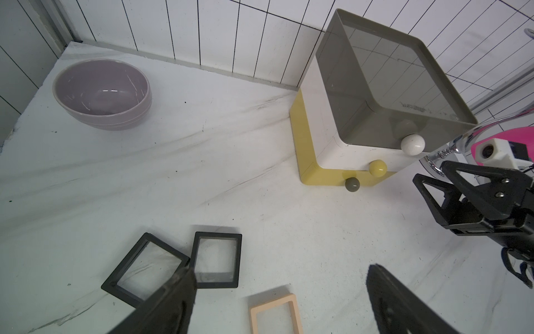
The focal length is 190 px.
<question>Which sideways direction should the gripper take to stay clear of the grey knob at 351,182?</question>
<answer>Left.</answer>
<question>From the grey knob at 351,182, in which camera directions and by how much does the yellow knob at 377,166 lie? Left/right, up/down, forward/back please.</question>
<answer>0.9 inches to the right / 1.2 inches up / 2.2 inches back.</answer>
